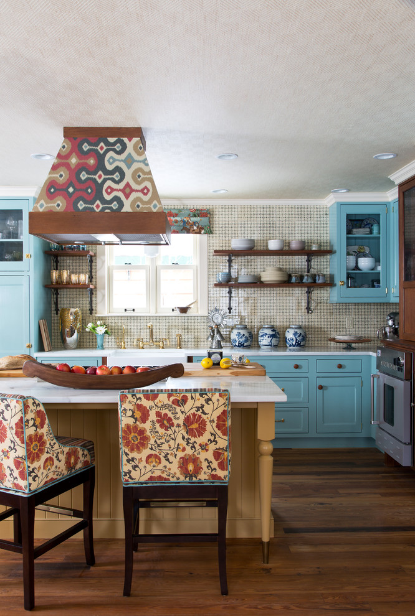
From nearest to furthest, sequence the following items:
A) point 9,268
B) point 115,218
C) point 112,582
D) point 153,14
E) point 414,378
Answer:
point 153,14
point 112,582
point 115,218
point 414,378
point 9,268

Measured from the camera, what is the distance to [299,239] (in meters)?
5.00

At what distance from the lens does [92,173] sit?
296 cm

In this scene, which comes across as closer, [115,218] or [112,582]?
[112,582]

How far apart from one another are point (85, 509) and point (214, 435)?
2.83 ft

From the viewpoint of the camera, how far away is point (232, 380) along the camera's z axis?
284 cm

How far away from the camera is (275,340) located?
191 inches

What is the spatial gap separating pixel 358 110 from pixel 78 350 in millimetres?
3398

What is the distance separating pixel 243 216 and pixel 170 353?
169cm

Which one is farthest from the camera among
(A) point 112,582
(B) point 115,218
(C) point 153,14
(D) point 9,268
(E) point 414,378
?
(D) point 9,268

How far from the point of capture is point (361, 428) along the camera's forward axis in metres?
4.50

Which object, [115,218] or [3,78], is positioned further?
[115,218]

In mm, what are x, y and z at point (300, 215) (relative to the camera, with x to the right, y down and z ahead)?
(1010, -1004, 5078)

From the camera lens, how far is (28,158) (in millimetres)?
3572

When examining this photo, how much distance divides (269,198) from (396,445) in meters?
2.72

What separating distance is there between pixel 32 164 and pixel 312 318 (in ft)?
10.3

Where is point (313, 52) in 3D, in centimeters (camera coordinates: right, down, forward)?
(48, -115, 211)

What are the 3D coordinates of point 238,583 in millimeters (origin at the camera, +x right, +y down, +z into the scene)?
(152, 1332, 2256)

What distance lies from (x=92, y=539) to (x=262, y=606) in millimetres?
937

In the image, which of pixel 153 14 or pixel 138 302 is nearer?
pixel 153 14

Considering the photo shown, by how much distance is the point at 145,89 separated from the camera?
2447 mm

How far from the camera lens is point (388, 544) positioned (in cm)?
263

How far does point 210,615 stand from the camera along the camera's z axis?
2.02 meters
